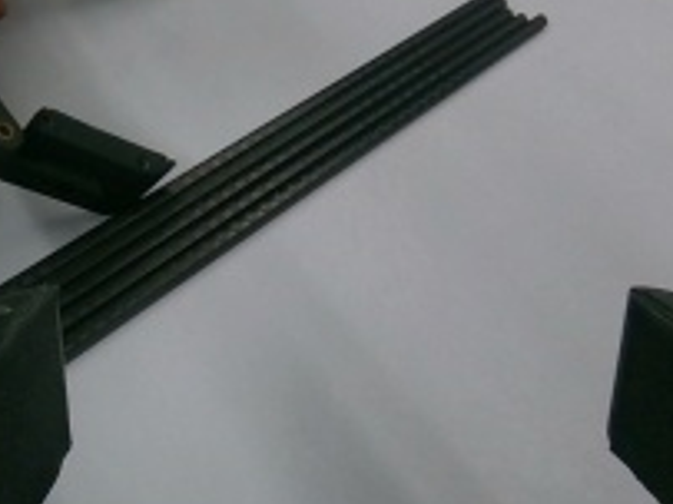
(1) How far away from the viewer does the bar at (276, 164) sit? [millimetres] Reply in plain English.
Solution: The z-distance from the camera to the bar at (276, 164) is 207 mm.
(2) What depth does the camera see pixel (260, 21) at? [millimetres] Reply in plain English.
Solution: Along the camera's viewing axis, pixel (260, 21) is 239 mm out.
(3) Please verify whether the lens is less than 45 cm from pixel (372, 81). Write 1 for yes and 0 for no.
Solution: 1
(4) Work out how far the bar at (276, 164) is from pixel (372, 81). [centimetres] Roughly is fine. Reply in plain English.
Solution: From the bar at (276, 164) to pixel (372, 81) it is 4 cm.
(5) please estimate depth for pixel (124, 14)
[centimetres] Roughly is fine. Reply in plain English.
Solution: The camera is separated from pixel (124, 14) by 24 cm.
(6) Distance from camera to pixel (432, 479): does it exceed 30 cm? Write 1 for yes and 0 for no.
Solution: 0
